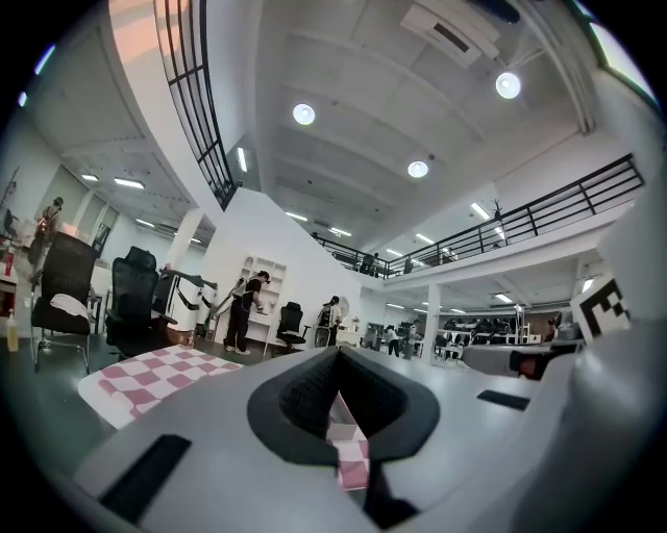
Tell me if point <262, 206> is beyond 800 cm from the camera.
No.

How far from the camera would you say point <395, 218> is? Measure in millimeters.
5585 mm.

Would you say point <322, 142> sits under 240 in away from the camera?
Yes.

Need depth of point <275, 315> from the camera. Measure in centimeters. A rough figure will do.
310 cm.

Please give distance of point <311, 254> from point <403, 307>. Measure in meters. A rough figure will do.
4.20 m.

